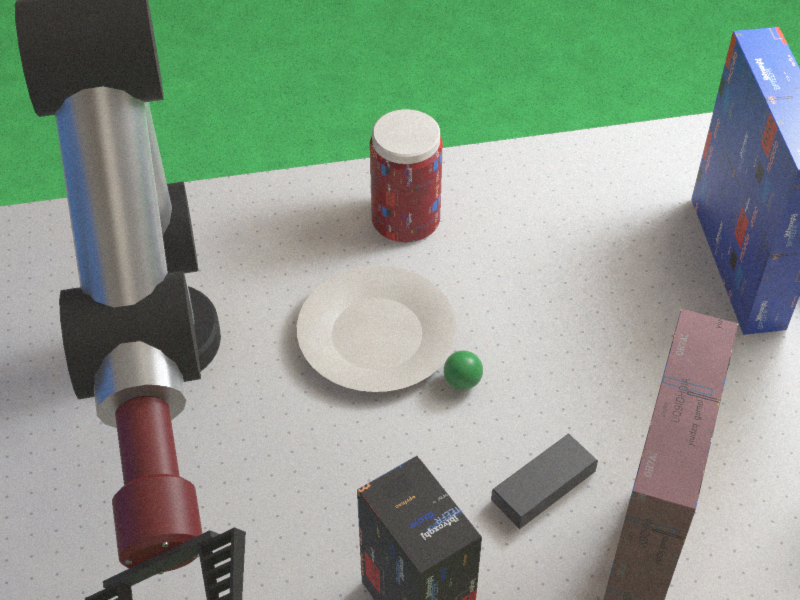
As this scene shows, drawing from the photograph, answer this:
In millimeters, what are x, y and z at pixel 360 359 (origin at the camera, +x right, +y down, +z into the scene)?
(-43, 65, 1420)

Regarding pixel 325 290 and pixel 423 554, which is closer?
pixel 423 554

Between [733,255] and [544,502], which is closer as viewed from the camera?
[544,502]

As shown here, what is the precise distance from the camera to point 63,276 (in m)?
1.50

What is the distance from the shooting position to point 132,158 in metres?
1.03

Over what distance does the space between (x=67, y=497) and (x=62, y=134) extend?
0.45 metres

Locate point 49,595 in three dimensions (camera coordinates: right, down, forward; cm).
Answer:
(-33.8, 28.5, 124.6)

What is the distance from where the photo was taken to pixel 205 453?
4.422 ft

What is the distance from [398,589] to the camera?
1.15 m

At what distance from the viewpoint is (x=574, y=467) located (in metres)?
1.31

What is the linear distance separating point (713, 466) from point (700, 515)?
62mm

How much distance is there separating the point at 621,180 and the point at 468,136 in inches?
54.40

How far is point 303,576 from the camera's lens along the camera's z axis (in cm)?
125.8

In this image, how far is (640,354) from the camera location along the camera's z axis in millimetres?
1429

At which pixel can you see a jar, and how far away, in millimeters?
[406,175], 1441 millimeters

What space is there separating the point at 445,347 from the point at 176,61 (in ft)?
6.28

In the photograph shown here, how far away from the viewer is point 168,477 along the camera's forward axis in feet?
3.19

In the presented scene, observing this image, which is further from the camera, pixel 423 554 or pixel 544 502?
pixel 544 502
